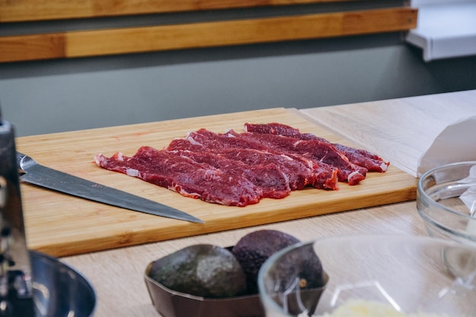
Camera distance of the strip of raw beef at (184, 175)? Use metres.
about 1.077 m
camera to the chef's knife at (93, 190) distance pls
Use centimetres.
about 104.1 cm
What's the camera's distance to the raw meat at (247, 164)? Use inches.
about 44.2 in
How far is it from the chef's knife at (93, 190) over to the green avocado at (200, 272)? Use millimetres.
about 293 mm
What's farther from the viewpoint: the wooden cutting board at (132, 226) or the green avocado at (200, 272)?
the wooden cutting board
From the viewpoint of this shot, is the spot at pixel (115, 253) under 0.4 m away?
no
